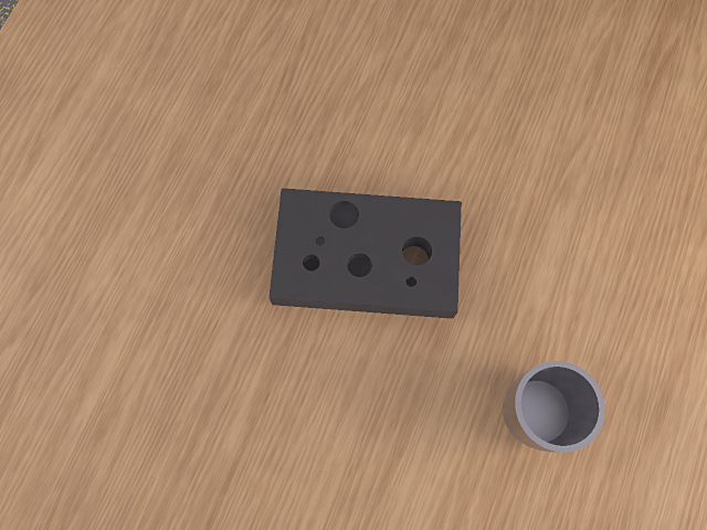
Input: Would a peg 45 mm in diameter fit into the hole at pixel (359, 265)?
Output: Nope.
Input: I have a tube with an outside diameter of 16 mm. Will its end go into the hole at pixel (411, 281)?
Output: Nope.
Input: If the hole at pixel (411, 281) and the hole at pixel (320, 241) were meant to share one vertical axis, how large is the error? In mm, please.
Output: ~89 mm.
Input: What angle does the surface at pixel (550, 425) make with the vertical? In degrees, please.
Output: ~90°.
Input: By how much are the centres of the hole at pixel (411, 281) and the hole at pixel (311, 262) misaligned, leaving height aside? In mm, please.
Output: ~90 mm.
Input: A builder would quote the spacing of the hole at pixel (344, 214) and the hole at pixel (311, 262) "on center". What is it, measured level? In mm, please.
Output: ~54 mm.
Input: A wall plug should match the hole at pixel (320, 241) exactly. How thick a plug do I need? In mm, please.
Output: ~9 mm.
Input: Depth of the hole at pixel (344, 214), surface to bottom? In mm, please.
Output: ~10 mm.
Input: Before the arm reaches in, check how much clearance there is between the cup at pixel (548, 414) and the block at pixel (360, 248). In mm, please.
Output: ~74 mm.
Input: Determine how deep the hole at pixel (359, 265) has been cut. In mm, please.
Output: ~12 mm.
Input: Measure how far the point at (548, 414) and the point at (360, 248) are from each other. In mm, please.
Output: ~218 mm.
